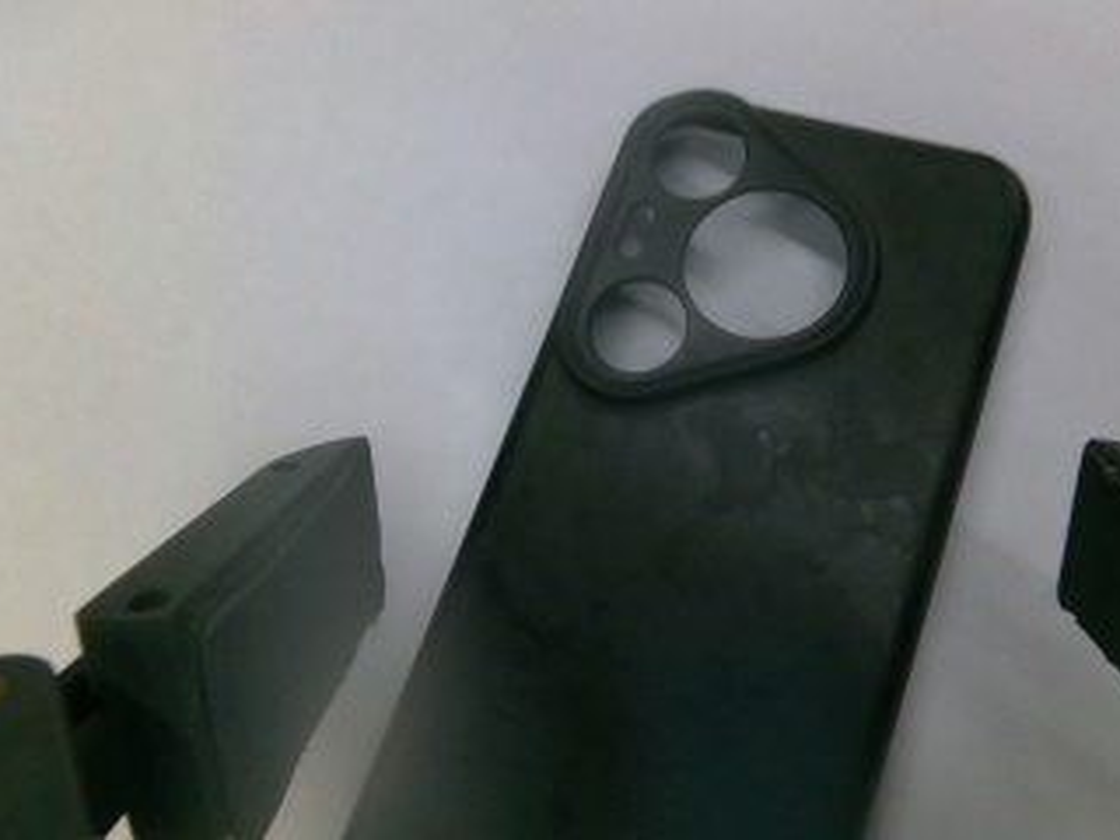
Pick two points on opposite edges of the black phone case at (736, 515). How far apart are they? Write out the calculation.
Physical size ≈ 7.6 cm
Edges: (502, 450), (933, 571)
Size in pixels = √((933 - 502)² + (571 - 450)²) = 448 px
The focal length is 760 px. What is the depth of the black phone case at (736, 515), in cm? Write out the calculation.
Distance from the camera = focal length · physical size / size in pixels = 760 · 7.6 / 448 = 12.9 cm
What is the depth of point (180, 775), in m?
0.061
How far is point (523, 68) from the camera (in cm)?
17.3
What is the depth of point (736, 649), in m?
0.123
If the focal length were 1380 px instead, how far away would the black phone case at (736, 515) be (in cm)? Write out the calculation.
Distance from the camera = focal length · physical size / size in pixels = 1380 · 7.6 / 448 = 23.4 cm
